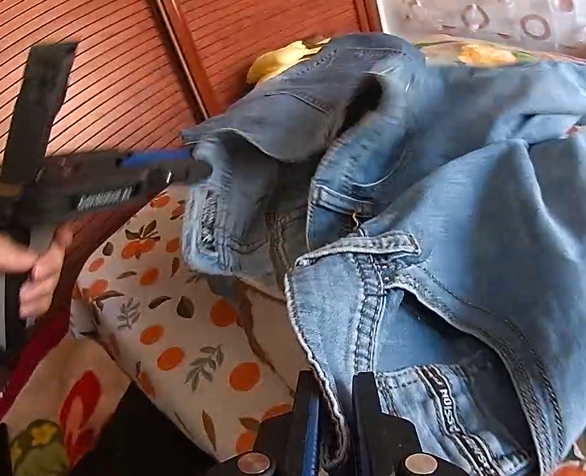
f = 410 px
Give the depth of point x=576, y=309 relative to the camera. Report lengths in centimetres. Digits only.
13.2

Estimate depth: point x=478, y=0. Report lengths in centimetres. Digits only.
167.6

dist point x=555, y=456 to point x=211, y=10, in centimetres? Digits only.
105.6

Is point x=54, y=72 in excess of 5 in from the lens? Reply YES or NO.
YES.

